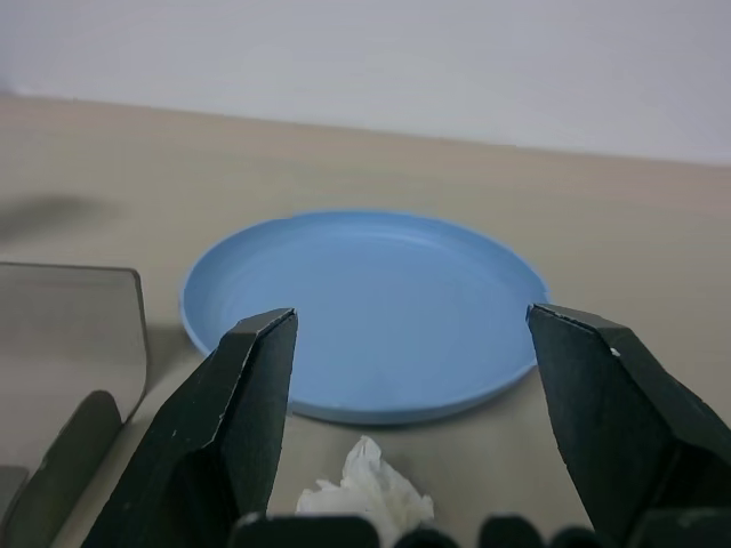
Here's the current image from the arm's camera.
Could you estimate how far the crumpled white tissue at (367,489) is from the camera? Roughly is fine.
It's about 0.13 meters away.
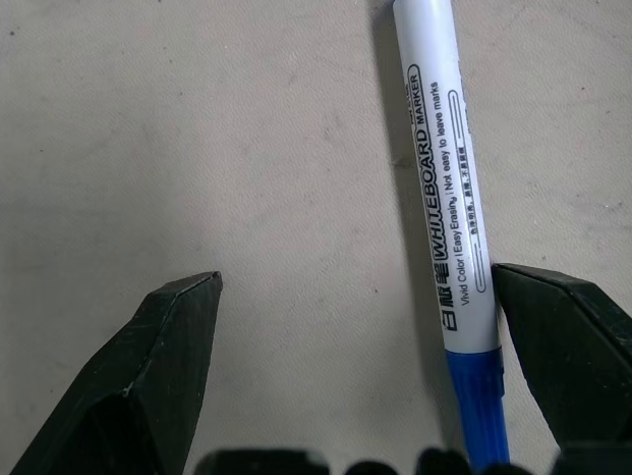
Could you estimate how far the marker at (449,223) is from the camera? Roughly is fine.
It's about 0.10 meters away.
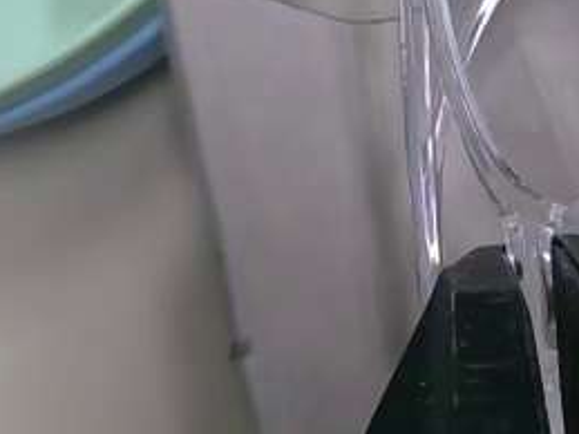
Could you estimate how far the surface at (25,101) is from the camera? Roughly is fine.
It's about 0.20 meters away.
